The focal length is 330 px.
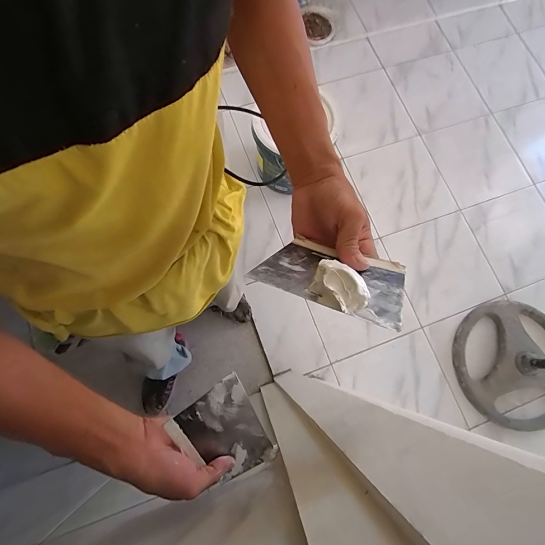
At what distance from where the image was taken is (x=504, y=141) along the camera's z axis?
5.276 feet

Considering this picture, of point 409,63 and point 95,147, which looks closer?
point 95,147

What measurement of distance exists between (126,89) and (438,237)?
149.1 centimetres

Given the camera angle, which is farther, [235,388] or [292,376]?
[292,376]

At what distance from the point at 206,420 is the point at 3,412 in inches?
7.47

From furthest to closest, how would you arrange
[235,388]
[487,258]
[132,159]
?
1. [487,258]
2. [235,388]
3. [132,159]

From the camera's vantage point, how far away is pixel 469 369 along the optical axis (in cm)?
129.1

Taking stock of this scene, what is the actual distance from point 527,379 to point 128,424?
142.6 cm

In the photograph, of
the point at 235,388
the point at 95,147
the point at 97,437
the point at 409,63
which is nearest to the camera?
the point at 95,147

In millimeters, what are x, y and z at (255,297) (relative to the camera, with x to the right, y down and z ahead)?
(-69, 100, 1323)

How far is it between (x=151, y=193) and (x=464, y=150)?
5.637 feet

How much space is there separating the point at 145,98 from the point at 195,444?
0.351 meters

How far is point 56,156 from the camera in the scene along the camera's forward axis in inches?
8.37

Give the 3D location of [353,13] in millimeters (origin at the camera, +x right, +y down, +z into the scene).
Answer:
(426, -1364, 1736)

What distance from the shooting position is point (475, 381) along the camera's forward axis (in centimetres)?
127.0

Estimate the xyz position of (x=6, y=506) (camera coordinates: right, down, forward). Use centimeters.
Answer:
(-81.3, 71.7, 100.9)

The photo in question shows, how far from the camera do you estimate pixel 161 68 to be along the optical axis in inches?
7.88

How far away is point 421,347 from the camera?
1.320m

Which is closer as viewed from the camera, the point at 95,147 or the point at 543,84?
the point at 95,147

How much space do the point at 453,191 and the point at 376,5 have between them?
1.156 meters

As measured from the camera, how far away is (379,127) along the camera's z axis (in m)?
1.571

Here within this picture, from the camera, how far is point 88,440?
32.6 centimetres

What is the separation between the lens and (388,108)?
158.7 cm
